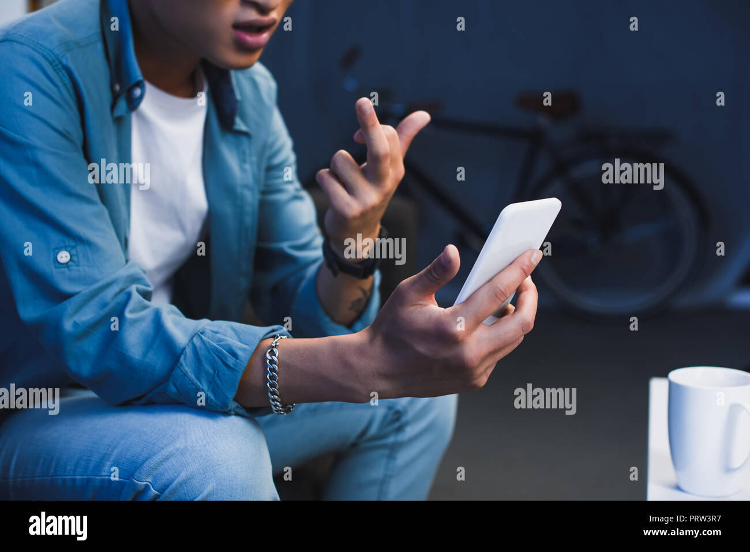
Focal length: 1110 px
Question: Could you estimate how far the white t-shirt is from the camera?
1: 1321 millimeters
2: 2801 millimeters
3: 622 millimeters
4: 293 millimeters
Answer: 1

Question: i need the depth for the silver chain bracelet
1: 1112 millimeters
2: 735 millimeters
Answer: 1

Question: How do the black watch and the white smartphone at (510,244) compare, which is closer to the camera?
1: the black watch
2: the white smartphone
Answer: 2

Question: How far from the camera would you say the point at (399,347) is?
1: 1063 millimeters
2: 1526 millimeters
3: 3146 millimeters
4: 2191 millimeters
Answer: 1

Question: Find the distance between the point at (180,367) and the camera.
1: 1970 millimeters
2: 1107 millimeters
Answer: 2

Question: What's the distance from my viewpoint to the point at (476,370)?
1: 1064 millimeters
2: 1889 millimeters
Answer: 1

